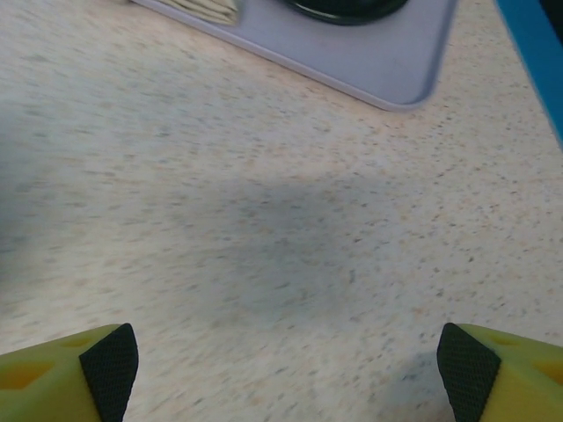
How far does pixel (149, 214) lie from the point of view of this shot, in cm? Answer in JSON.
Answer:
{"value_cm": 20.5}
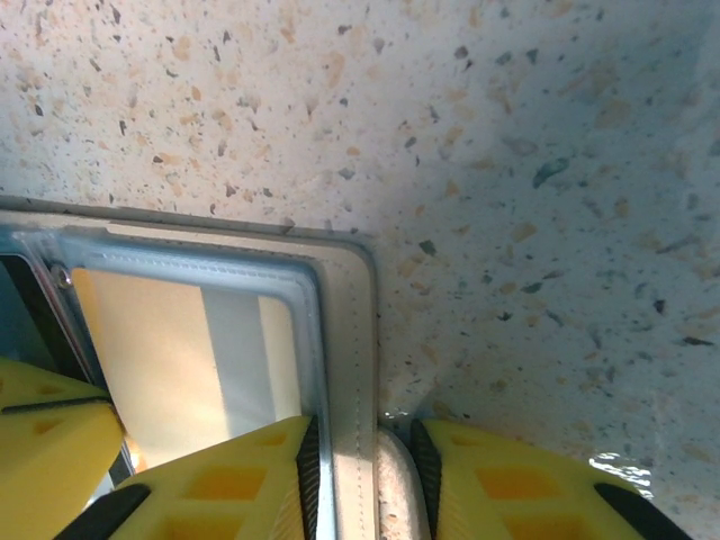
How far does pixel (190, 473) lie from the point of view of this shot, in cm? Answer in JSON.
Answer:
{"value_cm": 6.8}
